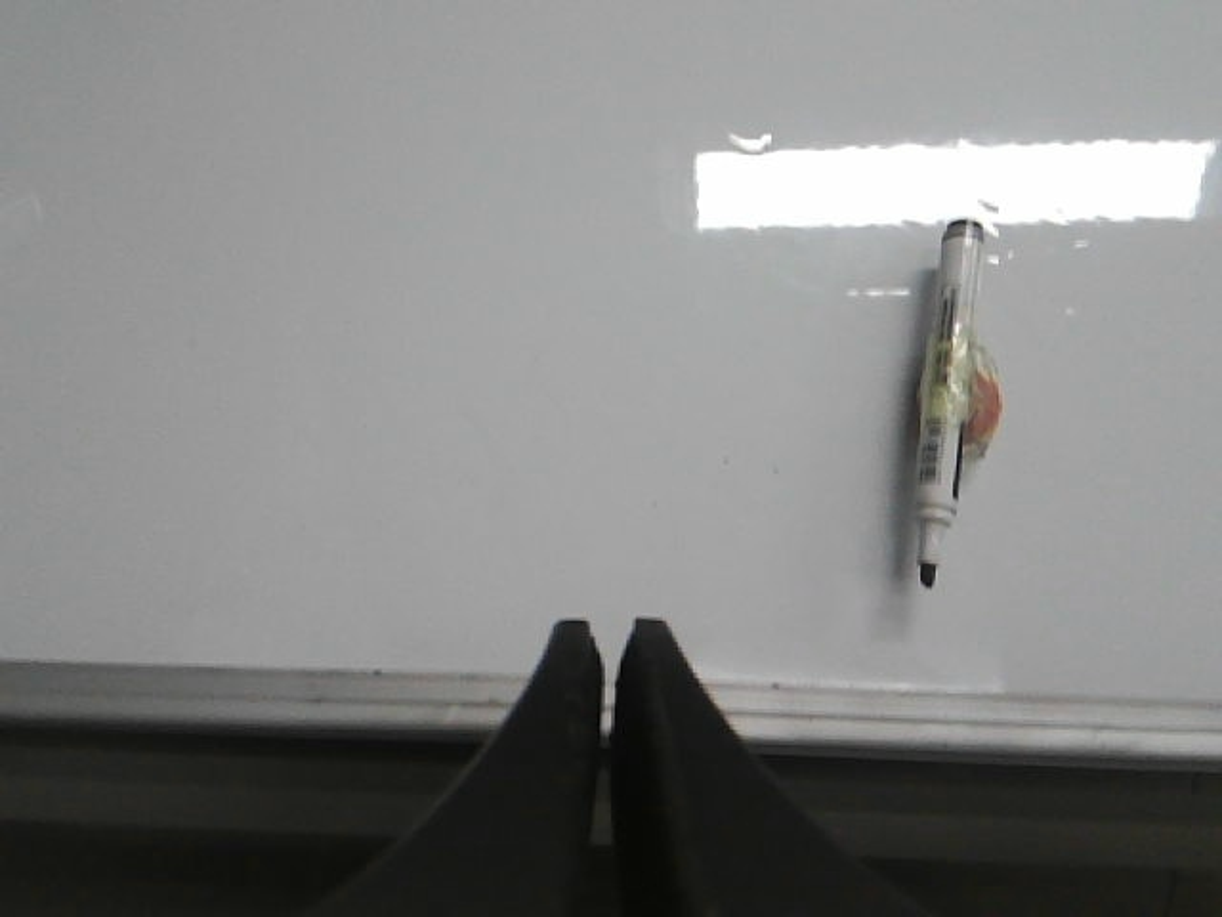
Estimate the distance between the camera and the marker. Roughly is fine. ~33 centimetres
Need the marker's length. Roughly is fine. ~14 centimetres
